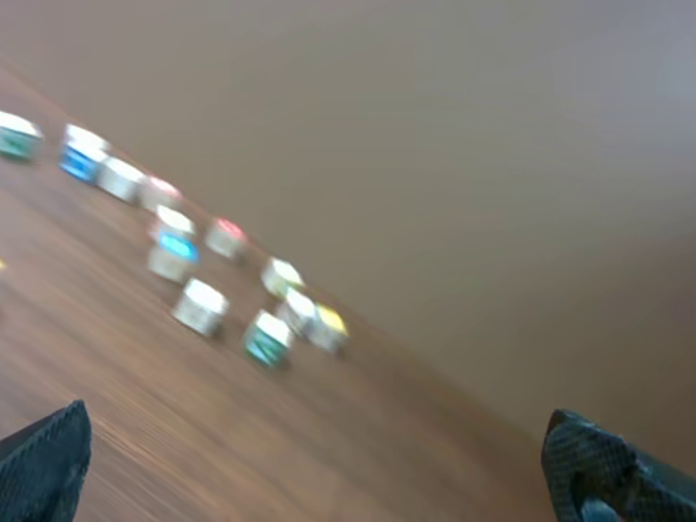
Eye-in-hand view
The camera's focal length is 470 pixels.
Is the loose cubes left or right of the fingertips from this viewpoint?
left
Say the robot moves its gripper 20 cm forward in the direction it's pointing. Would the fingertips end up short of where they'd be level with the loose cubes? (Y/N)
Y
